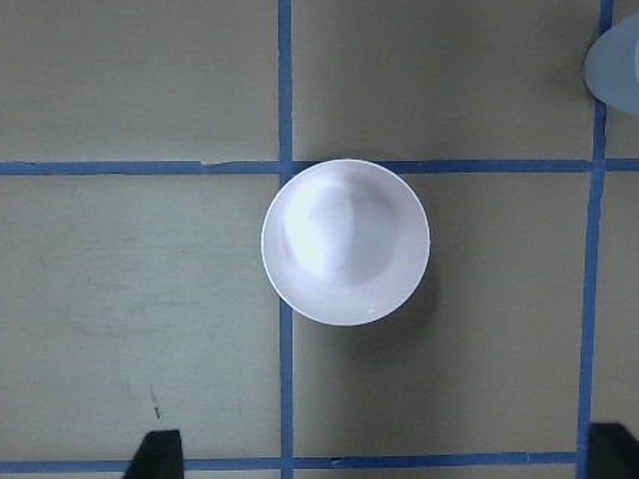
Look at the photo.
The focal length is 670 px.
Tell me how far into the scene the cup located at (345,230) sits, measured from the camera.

roughly 51.1 centimetres

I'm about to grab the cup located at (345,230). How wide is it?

roughly 12.0 centimetres

